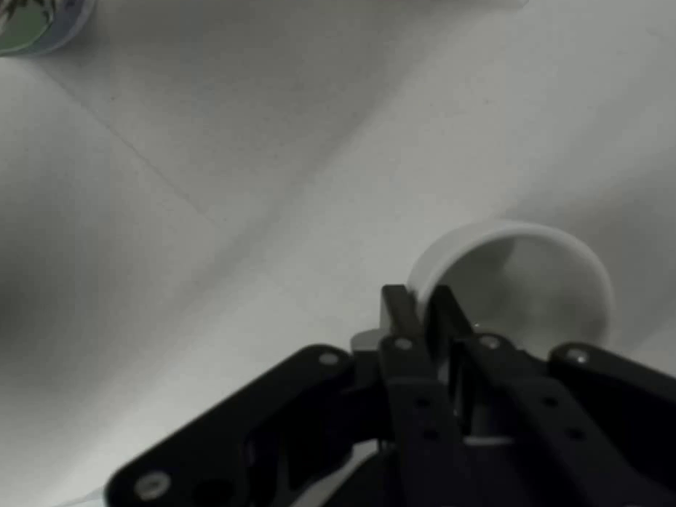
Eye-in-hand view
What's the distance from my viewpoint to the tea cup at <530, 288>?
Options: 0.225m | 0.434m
0.225m
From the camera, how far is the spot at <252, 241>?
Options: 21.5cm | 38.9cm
21.5cm
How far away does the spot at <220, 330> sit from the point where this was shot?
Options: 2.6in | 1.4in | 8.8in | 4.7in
8.8in
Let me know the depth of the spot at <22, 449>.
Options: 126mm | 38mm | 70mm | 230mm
230mm
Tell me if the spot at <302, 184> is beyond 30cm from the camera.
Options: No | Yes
No
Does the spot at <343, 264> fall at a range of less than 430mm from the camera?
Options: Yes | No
Yes
